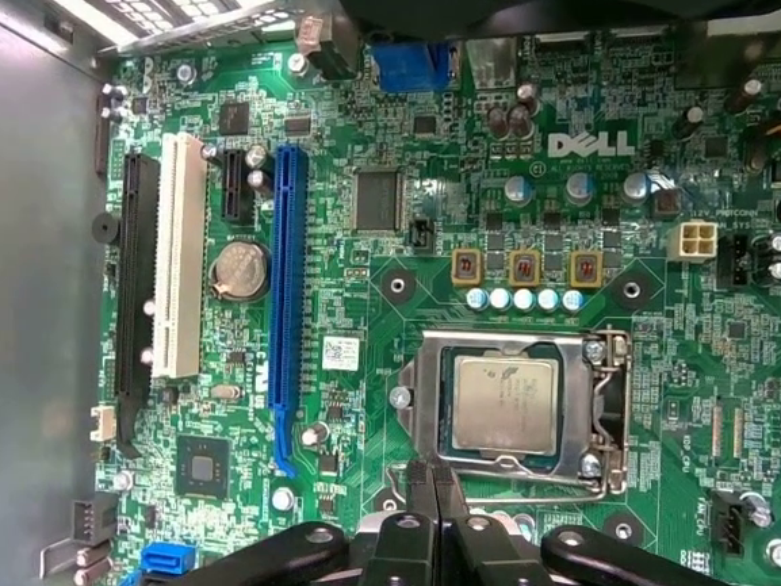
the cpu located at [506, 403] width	3.2 centimetres
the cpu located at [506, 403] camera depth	17.0 centimetres
